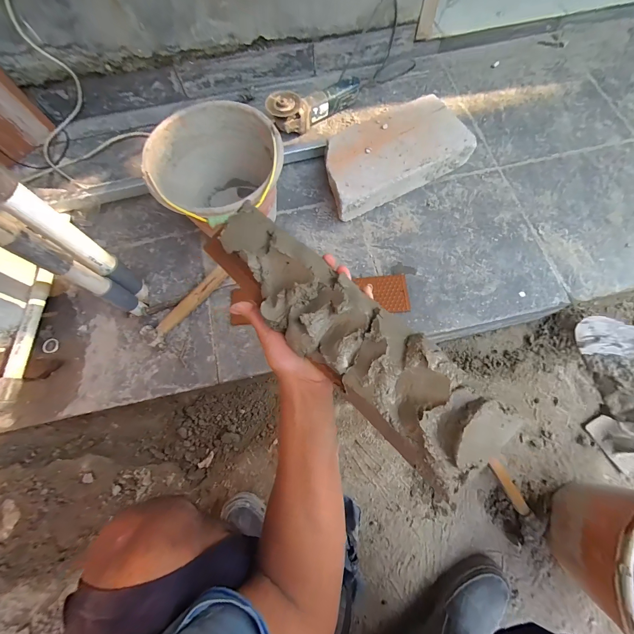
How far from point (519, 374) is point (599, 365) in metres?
0.52

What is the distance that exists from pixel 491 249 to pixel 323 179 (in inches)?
18.31

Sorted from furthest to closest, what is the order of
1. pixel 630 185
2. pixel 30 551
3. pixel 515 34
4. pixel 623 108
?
pixel 515 34
pixel 623 108
pixel 630 185
pixel 30 551

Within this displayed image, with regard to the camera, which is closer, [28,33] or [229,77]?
[28,33]

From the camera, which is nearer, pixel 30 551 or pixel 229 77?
pixel 30 551

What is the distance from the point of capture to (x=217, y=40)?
31.49 inches

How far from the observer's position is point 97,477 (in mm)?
653

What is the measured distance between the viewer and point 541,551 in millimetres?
583

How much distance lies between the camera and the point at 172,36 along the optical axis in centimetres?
76.9

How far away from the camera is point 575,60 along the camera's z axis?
926mm

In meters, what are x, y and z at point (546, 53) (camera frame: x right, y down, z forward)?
(0.740, -0.850, 0.938)

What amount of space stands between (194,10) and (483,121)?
825mm

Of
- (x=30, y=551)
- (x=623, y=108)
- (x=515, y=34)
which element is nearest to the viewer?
(x=30, y=551)

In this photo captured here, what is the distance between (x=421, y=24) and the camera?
87.2 cm

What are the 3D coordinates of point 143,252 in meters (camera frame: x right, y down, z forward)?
(-0.441, -0.164, 0.741)

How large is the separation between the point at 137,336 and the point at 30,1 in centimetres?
76.8

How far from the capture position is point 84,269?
51.9 centimetres

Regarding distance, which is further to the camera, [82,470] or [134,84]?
[134,84]

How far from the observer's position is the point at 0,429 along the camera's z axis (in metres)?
0.65

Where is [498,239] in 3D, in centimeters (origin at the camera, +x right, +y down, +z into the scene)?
(44.6, -19.1, 71.6)

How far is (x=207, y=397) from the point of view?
717mm

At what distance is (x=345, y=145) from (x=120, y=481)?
37.33 inches

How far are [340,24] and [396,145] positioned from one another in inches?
17.52
